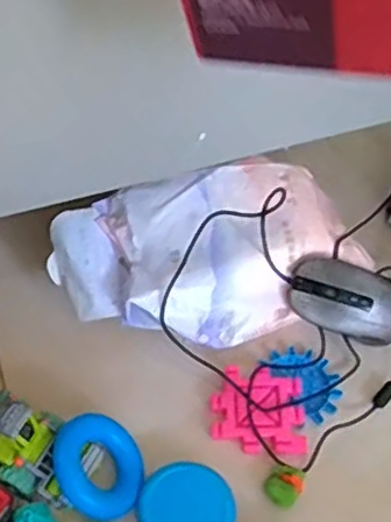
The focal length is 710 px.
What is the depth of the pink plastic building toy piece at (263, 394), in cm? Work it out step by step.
Edge pixels: (209, 407), (303, 408)
Physical span ≈ 8.2 cm
Apparent span = √((303 - 209)² + (408 - 407)²) = 94 px
Distance = focal length · physical span / apparent span = 710 · 8.2 / 94 = 61.9 cm
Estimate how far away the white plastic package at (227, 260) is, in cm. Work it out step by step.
Edge pixels: (54, 283), (337, 213)
Physical span ≈ 27.5 cm
Apparent span = √((337 - 54)² + (283 - 213)²) = 292 px
Distance = focal length · physical span / apparent span = 710 · 27.5 / 292 = 66.9 cm
